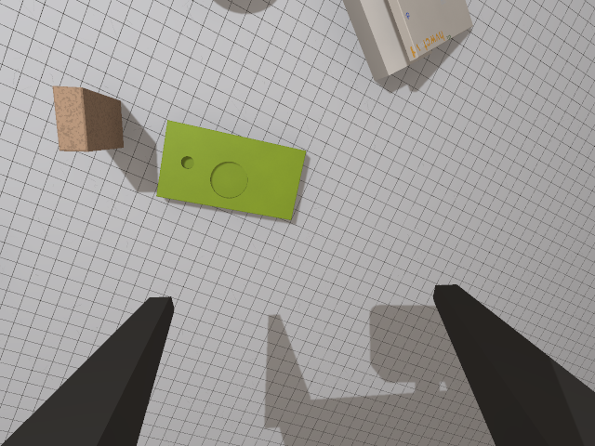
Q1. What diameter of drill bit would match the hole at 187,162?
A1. 9 millimetres

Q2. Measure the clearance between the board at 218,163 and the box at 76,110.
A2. 30 millimetres

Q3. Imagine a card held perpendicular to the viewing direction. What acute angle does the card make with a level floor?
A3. 17°

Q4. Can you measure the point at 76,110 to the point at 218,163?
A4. 99 millimetres

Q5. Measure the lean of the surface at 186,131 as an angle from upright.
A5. 90°

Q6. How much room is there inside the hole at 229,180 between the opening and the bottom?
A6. 3 millimetres

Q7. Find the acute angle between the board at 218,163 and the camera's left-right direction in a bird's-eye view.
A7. 12°

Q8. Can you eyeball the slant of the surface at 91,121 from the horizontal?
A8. 90°

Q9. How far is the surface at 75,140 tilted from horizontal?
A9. 0°

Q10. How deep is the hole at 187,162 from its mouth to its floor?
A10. 6 millimetres

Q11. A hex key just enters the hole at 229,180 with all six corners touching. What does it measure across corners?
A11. 28 millimetres

